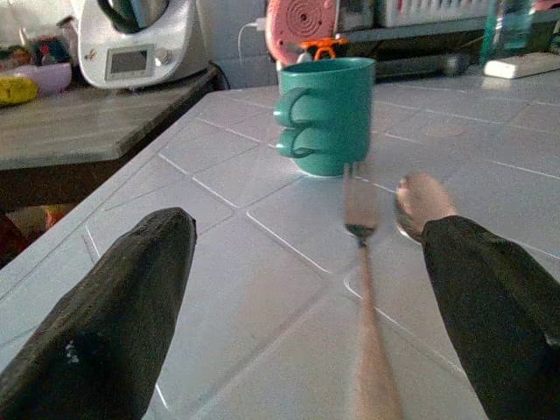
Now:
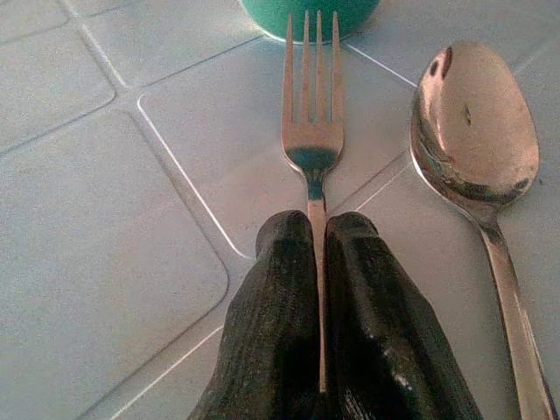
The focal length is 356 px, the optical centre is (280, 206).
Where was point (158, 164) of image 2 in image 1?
[270, 239]
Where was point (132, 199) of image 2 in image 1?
[263, 255]
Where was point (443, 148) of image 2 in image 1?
[414, 217]
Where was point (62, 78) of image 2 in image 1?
[196, 205]
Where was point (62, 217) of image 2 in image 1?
[230, 266]
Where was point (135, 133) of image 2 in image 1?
[251, 227]
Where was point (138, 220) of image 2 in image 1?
[270, 263]
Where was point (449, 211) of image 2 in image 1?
[423, 246]
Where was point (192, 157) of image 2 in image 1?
[287, 235]
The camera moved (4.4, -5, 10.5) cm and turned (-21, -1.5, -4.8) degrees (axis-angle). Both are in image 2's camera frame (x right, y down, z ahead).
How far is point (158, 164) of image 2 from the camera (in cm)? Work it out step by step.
Match in image 1: (270, 239)
Lens distortion: small
Without the rotation = (270, 239) rotated by (21, 1.5, 4.8) degrees = (282, 105)
Disparity in x = 282 - 158 = 124 px
Pixels from centre = 282 - 280 = 2 px
Depth = (focal length * move right - pixels from centre * move ahead) / disparity = (356 * 4.4 - 2 * 10.5) / 124 = (1566.4 - 21) / 124 = 1545.4 / 124 = 12.5 cm
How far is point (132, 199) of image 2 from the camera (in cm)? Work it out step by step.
Match in image 1: (263, 255)
Lens distortion: small
Without the rotation = (263, 255) rotated by (21, 1.5, 4.8) degrees = (274, 122)
Disparity in x = 274 - 132 = 142 px
Pixels from centre = 274 - 280 = -6 px
Depth = (focal length * move right - pixels from centre * move ahead) / disparity = (356 * 4.4 - (-6) * 10.5) / 142 = (1566.4 - (-63)) / 142 = 1629.4 / 142 = 11.5 cm
